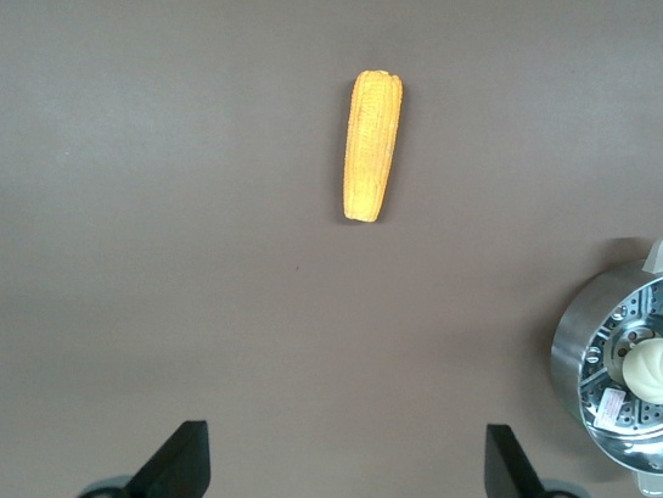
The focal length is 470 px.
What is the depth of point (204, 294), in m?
0.55
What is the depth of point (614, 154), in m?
0.54
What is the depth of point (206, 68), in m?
0.50
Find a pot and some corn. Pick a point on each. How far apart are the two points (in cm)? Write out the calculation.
Pot: at (662, 340), depth ~ 56.1 cm
Corn: at (375, 106), depth ~ 47.4 cm
Offset across the image ~ 42.5 cm
Depth offset = 56.1 - 47.4 = 8.7 cm
Straight-line distance = sqrt(offset across the image**2 + depth offset**2) = sqrt(42.5**2 + 8.7**2) = 43.4 cm
